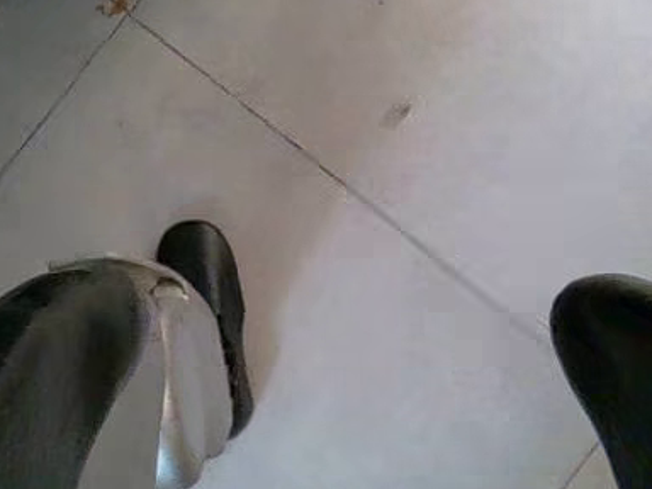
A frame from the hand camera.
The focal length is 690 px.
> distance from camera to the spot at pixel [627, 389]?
roughly 8.9 cm
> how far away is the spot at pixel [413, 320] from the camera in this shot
roughly 61.7 cm
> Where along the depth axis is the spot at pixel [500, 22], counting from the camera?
roughly 60.1 cm
